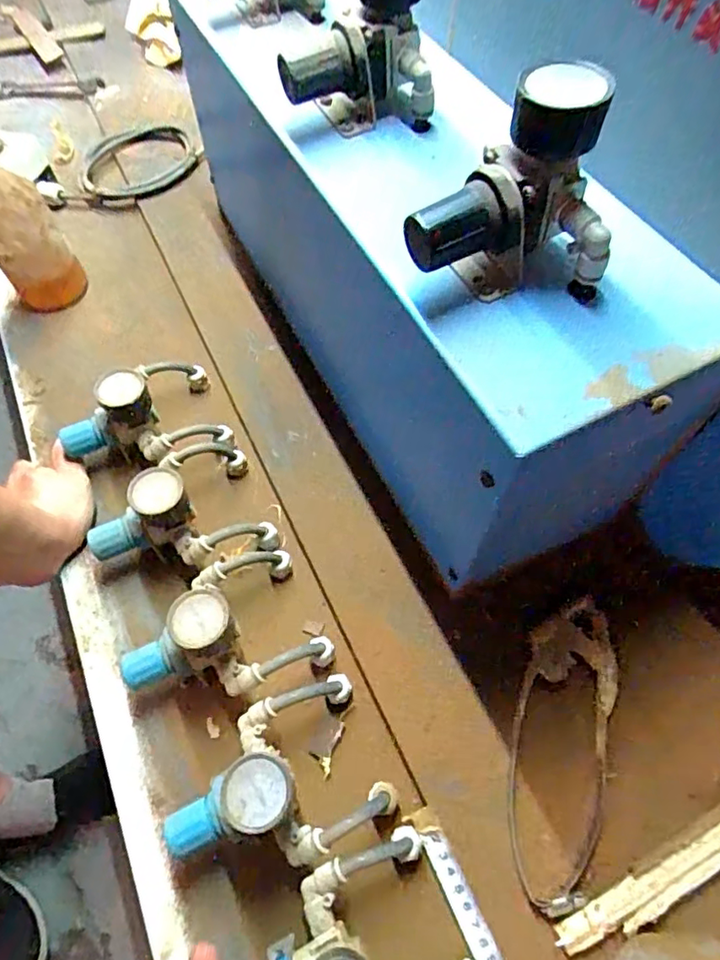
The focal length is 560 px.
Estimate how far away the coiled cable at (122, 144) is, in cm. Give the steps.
Edge pixels: (81, 186), (201, 149)
Actual span ~ 16.2 cm
Span in the image = sqrt((201 - 81)**2 + (186 - 149)**2) = 126 px
Distance from the camera = focal length * actual span / span in the image = 560 * 16.2 / 126 = 72.0 cm
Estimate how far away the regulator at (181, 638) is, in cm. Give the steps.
Edge pixels: (119, 668), (234, 620)
Actual span ~ 8.9 cm
Span in the image = sqrt((234 - 119)**2 + (668 - 620)**2) = 125 px
Distance from the camera = focal length * actual span / span in the image = 560 * 8.9 / 125 = 39.9 cm
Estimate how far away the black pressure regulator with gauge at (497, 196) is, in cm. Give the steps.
Edge pixels: (579, 60), (579, 302)
Actual span ~ 11.8 cm
Span in the image = 302 - 60 = 242 px
Distance from the camera = focal length * actual span / span in the image = 560 * 11.8 / 242 = 27.3 cm
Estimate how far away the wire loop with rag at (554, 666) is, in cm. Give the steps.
Edge pixels: (588, 596), (548, 921)
Actual span ~ 22.8 cm
Span in the image = sqrt((588 - 548)**2 + (921 - 596)**2) = 327 px
Distance from the camera = focal length * actual span / span in the image = 560 * 22.8 / 327 = 39.0 cm
